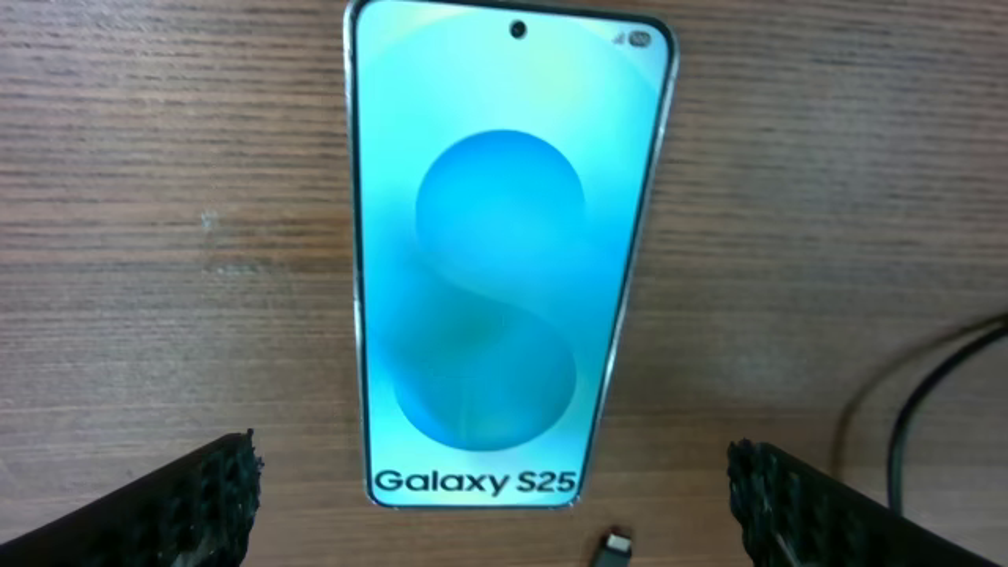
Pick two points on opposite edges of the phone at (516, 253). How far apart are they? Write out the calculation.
Actual size ≈ 7.1 cm
Edges: (355, 253), (633, 253)
Size in pixels = 633 − 355 = 278 px
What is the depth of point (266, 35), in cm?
11.1
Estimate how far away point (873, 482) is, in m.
0.196
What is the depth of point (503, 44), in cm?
10.8
